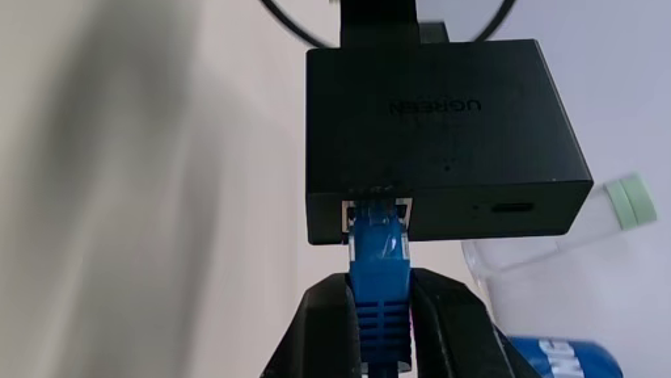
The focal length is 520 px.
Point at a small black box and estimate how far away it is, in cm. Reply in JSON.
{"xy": [458, 129], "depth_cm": 11.7}
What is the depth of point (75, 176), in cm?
16.7
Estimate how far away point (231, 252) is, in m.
0.233
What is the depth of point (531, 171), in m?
0.106
